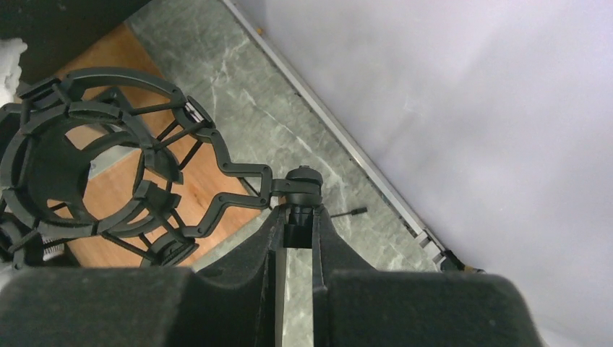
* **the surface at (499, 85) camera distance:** 9.1in
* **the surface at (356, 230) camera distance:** 17.5in
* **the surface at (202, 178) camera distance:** 16.9in
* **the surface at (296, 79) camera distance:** 19.2in
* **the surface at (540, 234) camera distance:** 11.8in
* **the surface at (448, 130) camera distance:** 12.2in
